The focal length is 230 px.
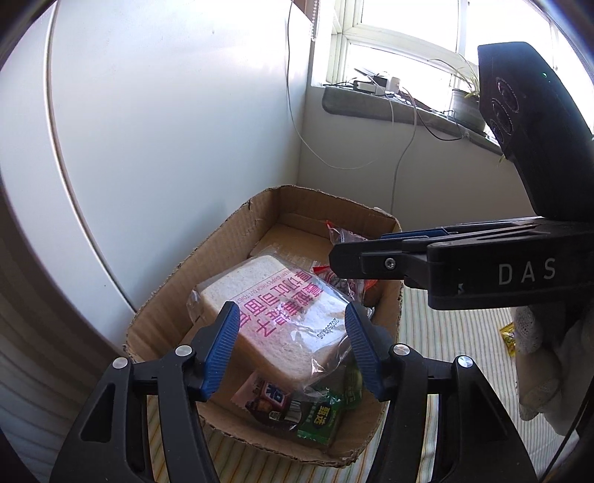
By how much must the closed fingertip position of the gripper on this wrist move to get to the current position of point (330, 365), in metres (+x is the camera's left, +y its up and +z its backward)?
(-0.024, -0.040, 0.001)

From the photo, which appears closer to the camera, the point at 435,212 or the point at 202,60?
the point at 202,60

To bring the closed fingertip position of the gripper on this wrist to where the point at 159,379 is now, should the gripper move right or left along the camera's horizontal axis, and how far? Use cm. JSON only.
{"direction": "left", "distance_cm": 4.4}

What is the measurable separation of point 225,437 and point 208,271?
0.148 meters

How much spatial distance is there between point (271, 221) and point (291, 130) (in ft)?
1.051

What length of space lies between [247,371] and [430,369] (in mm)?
146

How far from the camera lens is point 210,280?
0.549 feet

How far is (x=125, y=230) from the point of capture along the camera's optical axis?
0.140 metres

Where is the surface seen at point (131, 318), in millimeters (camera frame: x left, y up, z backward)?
(138, -61, -153)

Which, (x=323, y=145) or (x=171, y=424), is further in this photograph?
(x=323, y=145)

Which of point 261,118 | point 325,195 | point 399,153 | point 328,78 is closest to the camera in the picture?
point 325,195

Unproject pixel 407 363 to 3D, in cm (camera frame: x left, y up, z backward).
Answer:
(-4.0, -4.1, -6.5)

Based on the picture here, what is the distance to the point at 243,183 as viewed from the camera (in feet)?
1.117

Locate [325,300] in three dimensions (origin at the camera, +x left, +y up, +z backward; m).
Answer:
(-0.023, -0.039, -0.162)

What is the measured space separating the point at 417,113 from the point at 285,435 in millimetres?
695

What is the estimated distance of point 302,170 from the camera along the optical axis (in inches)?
26.92

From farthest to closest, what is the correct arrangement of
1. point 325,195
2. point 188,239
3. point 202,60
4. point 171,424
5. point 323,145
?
point 323,145 → point 325,195 → point 188,239 → point 202,60 → point 171,424

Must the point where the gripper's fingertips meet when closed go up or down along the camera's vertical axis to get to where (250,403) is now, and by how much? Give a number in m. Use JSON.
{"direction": "down", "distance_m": 0.075}

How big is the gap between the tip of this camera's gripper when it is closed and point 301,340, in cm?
2.4

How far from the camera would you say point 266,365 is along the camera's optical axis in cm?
12.4

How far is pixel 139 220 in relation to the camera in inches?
6.06

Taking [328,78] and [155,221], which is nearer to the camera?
[155,221]

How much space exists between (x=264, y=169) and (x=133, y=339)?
361 mm

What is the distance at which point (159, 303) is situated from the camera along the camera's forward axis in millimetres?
151

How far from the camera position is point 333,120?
1.839 feet

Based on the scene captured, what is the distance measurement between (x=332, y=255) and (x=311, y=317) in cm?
5.1

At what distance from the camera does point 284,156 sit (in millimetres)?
512
